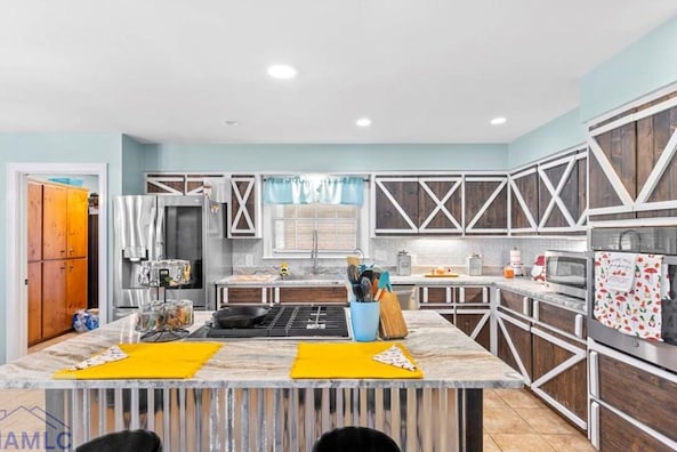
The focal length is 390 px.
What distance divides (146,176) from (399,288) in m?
3.19

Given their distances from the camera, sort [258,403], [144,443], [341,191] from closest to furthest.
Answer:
[144,443] → [258,403] → [341,191]

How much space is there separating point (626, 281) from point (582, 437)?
1363mm

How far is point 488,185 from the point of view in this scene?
184 inches

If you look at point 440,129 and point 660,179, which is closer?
point 660,179

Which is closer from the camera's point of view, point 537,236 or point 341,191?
point 537,236

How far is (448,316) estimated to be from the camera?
13.6 ft

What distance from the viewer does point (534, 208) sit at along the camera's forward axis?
13.1ft

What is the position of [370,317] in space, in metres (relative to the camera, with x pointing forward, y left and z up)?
(1.75, -0.14, -0.41)

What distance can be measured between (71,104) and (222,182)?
164cm

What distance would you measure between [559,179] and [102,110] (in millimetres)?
4080

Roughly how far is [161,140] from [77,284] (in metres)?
2.94

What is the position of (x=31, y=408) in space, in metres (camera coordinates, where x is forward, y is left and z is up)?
(3.28, 2.59, -1.54)

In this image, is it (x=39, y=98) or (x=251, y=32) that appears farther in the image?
(x=39, y=98)

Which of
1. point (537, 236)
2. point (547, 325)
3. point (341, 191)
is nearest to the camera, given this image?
point (547, 325)

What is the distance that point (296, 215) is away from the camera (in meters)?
4.91

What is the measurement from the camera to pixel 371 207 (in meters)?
4.70

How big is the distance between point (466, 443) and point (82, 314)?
5826mm

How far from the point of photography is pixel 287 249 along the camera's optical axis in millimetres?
4877

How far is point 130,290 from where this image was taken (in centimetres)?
396

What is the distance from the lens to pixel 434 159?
4694mm

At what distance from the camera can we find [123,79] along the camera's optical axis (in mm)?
2788

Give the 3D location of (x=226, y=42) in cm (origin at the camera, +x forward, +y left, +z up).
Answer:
(227, 64, 105)
